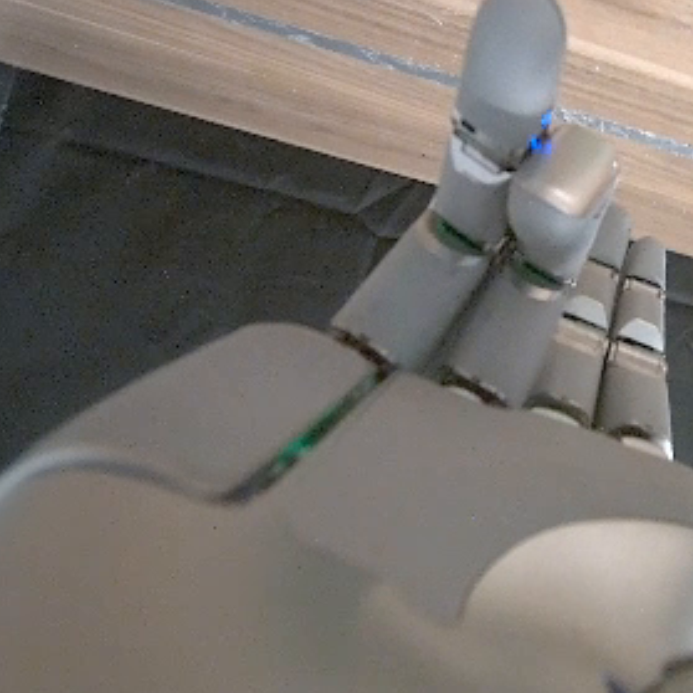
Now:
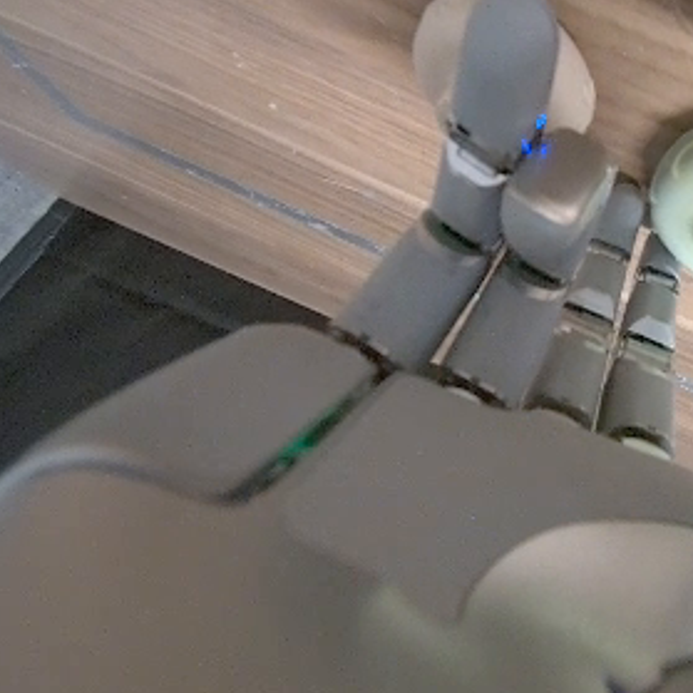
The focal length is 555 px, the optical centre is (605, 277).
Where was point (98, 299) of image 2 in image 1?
[77, 162]
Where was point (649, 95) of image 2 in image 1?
out of view
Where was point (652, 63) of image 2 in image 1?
out of view
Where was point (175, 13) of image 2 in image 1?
out of view
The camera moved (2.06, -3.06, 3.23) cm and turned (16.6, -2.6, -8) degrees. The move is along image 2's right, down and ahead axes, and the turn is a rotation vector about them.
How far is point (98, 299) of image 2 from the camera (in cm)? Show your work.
Same point in image 1: (77, 162)
Lens distortion: small, but non-square pixels can throw off triangulation
Depth ≈ 55.2 cm
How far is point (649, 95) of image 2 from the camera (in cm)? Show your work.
Same point in image 1: out of view, so can't triangulate
Depth ≈ 12.8 cm
